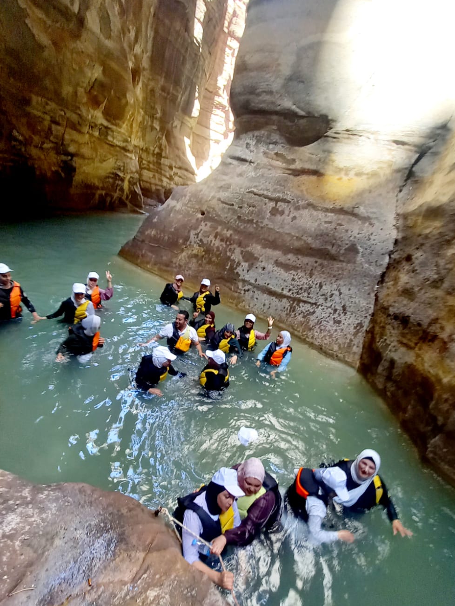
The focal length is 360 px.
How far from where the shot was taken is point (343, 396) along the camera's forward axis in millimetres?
6545

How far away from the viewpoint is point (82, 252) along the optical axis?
37.9 ft

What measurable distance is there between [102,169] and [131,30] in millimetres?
5753

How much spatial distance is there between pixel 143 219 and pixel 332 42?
12.6 metres

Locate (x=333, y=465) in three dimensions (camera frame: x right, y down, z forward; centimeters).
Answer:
(131, 202, 442)

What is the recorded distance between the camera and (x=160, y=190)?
22236mm

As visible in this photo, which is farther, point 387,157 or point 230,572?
point 387,157

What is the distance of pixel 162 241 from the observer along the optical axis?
11.0m

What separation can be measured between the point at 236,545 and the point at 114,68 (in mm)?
17471

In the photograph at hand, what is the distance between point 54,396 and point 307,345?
5316 mm

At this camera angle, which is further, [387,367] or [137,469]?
[387,367]

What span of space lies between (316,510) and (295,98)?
1013cm

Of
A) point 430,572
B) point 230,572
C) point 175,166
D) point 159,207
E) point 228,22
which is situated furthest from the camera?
point 228,22

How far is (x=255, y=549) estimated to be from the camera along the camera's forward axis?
142 inches

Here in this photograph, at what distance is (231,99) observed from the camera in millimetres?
11550

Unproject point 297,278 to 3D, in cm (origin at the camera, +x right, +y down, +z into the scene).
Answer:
(173, -59, 895)

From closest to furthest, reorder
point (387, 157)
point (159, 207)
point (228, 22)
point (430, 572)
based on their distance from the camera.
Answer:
point (430, 572)
point (387, 157)
point (159, 207)
point (228, 22)

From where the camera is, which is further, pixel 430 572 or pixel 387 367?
pixel 387 367

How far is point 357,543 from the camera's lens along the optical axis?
382cm

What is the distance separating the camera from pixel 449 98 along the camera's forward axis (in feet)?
28.4

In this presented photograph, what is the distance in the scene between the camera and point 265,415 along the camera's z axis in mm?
5615

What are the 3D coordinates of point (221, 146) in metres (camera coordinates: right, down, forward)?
(-0.56, -13.87, 32.77)

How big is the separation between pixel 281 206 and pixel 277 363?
15.5ft
